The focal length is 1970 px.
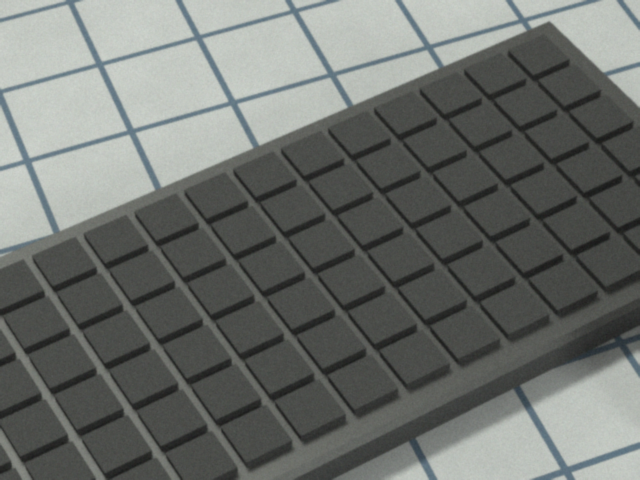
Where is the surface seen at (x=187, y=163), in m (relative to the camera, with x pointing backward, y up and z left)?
(-0.703, 0.027, 0.047)

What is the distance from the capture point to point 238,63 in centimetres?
73.8

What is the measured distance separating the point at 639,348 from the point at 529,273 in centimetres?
4.3

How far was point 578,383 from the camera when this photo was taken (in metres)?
0.63

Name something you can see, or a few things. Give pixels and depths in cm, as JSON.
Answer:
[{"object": "keyboard", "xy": [332, 281], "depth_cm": 64.0}]

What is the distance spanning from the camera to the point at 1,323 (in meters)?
0.64

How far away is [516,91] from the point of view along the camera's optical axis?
2.295ft

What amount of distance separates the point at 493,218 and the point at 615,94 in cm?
7.8

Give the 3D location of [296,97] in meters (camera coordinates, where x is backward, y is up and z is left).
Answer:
(-0.725, 0.052, 0.009)

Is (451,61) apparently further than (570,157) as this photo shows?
Yes

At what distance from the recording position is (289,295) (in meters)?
0.64

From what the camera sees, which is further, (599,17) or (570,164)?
(599,17)

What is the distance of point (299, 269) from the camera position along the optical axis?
0.64 metres

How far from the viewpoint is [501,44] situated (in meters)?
0.72

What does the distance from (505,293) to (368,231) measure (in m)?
0.05

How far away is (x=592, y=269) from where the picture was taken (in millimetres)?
641

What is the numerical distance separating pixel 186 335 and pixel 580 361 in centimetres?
12.7
